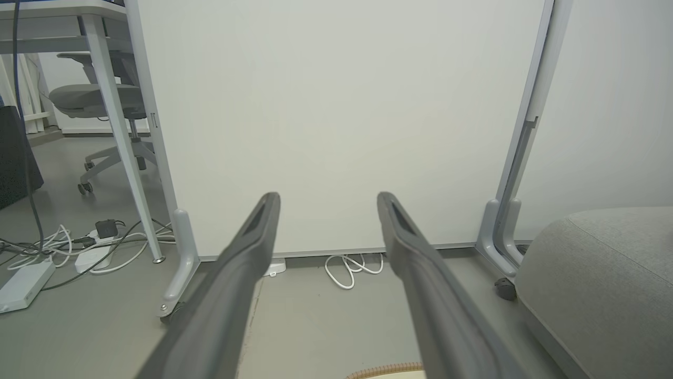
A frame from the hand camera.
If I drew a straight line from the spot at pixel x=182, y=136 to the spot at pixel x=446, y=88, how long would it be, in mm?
697

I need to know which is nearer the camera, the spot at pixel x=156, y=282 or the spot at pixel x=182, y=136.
spot at pixel x=182, y=136

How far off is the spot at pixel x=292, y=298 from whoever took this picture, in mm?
750

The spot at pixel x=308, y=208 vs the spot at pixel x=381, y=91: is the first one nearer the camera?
no

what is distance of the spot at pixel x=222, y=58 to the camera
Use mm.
595

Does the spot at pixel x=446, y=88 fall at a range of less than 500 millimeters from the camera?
no

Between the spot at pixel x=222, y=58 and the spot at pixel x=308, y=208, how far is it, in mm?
446

